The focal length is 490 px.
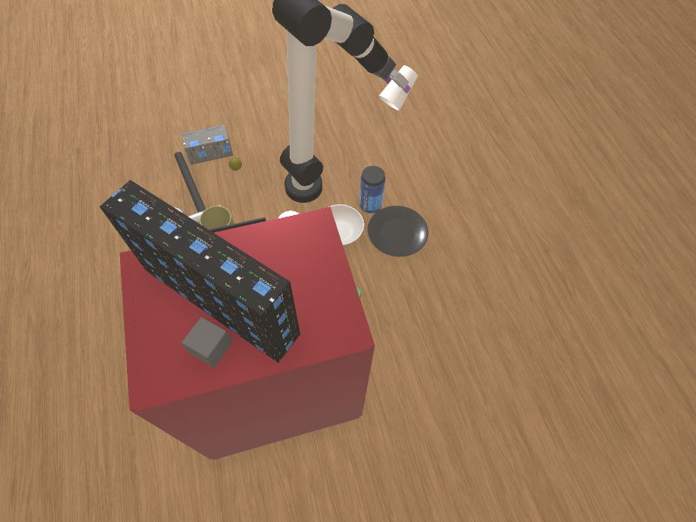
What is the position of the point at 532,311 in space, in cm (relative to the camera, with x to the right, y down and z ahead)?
(50.0, 13.8, 133.4)

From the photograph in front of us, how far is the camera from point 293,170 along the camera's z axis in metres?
1.393

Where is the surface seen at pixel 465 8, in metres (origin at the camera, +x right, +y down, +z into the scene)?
(0.478, -1.024, 1.991)

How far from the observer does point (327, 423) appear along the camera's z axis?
44.82 inches

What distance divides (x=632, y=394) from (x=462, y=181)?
0.755 m

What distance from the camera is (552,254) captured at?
56.09 inches

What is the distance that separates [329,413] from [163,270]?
0.515 m

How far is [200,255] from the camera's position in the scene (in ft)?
2.036

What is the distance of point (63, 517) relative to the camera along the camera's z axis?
1076 millimetres

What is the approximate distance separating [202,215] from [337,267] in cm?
65.9

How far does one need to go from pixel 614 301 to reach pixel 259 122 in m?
1.227

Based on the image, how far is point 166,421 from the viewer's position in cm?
78.5

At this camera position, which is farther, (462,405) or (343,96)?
(343,96)

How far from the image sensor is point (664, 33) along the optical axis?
1.930 m

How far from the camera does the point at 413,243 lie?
4.684 feet

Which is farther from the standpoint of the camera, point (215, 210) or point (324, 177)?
point (324, 177)

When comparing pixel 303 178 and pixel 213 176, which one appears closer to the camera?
pixel 303 178

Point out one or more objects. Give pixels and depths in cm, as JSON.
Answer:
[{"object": "box", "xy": [207, 144], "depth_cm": 151.7}, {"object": "plate", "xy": [398, 230], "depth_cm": 145.2}, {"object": "cup", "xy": [397, 92], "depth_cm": 144.3}]
